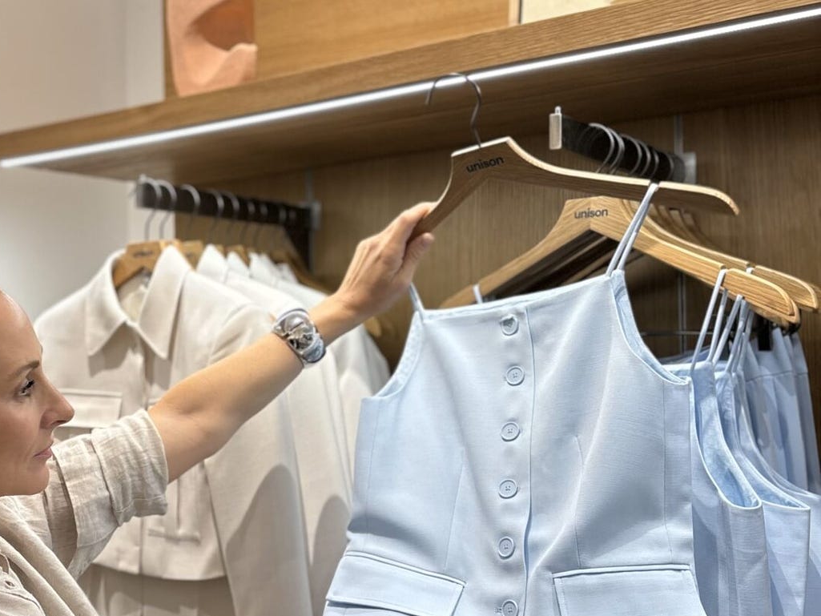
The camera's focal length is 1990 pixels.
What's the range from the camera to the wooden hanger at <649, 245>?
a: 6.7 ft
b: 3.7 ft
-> a
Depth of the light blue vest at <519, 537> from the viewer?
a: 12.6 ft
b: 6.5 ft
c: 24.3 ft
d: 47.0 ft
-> b
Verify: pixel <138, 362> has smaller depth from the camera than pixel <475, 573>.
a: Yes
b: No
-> b
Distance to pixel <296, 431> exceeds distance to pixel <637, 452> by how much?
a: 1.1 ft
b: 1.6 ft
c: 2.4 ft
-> b
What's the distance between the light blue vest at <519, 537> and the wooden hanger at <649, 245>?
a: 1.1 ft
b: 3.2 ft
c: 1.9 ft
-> a
